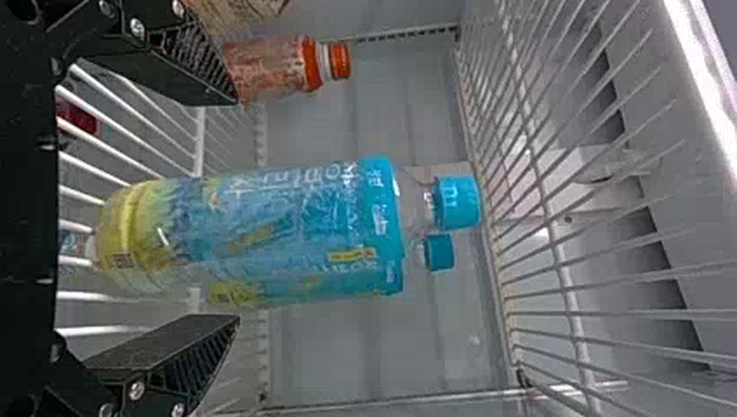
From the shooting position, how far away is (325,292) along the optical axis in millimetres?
303

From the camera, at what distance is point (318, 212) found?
19.1 centimetres

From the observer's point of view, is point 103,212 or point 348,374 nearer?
point 103,212

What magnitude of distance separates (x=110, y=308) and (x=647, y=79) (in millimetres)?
552

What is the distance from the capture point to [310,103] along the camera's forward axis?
1.763 feet

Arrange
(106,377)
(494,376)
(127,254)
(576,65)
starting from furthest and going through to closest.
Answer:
1. (576,65)
2. (494,376)
3. (127,254)
4. (106,377)

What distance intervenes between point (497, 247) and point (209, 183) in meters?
0.339

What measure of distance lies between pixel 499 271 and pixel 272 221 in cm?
32.3

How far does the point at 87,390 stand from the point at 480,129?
0.441m

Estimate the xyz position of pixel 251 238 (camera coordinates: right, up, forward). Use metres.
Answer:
(-0.063, -0.017, 0.194)

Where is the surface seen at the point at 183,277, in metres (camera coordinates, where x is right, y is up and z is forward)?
(-0.103, -0.038, 0.203)

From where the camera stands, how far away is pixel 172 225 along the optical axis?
0.636ft

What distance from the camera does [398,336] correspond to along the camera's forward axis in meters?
0.454

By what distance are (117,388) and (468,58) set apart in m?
0.487

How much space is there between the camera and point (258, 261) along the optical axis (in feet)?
0.650

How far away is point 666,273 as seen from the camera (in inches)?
6.72

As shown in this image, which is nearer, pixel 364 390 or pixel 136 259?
pixel 136 259

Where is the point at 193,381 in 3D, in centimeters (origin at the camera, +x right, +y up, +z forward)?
(-6.3, -6.1, 13.1)

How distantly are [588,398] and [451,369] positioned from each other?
19.9cm

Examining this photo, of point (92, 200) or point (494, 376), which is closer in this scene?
point (92, 200)

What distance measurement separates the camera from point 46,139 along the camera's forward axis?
80mm

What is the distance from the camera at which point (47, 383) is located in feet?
0.262

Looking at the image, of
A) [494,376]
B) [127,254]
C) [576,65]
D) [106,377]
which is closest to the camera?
[106,377]
